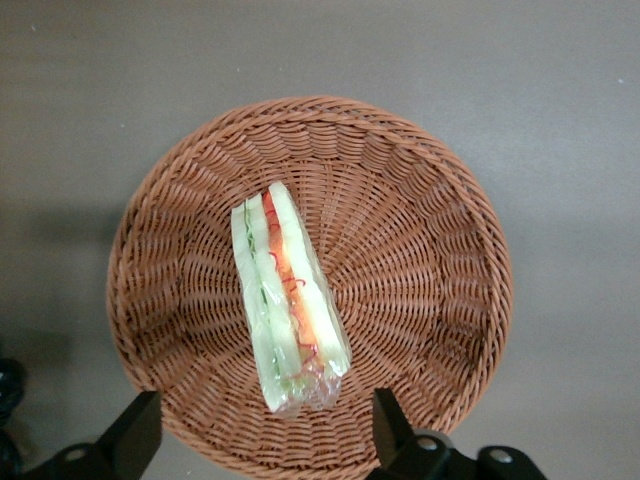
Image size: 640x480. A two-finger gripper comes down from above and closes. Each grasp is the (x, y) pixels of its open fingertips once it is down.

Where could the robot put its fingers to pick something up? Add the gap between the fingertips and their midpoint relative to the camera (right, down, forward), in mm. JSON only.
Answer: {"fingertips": [[248, 360], [346, 314]], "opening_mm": 66, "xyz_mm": [-15, 55, 230]}

